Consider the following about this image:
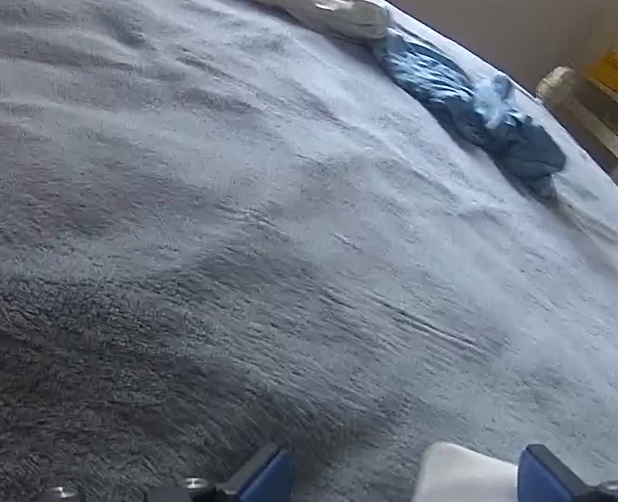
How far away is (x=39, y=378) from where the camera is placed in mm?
142

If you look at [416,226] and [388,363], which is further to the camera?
[416,226]

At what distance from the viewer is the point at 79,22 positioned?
1.130ft

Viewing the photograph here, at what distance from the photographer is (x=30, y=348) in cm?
14.8

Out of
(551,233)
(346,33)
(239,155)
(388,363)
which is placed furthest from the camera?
(346,33)

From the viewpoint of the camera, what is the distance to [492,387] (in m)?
0.25

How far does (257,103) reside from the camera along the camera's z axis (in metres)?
0.37

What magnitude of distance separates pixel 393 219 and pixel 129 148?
15.4 centimetres

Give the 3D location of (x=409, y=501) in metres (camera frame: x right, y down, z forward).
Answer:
(0.029, 0.076, 0.169)

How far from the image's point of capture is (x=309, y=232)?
27.1cm

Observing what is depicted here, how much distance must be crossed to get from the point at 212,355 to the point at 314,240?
0.327 ft

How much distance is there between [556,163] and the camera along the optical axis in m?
0.60

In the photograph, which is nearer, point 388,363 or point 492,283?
point 388,363

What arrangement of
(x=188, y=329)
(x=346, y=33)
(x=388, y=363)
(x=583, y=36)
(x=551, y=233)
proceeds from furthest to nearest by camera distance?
(x=583, y=36) → (x=346, y=33) → (x=551, y=233) → (x=388, y=363) → (x=188, y=329)

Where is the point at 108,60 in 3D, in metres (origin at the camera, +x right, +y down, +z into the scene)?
(-0.116, -0.110, 0.318)

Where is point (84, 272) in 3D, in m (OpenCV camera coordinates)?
(-0.071, 0.005, 0.180)

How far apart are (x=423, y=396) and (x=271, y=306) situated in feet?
0.22

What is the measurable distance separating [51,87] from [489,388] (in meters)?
0.25

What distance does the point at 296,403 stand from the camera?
0.591 ft

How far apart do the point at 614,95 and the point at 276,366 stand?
215.8 cm

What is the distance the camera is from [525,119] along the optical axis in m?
0.60

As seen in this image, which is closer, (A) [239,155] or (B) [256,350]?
(B) [256,350]

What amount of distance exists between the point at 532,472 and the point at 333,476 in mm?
64
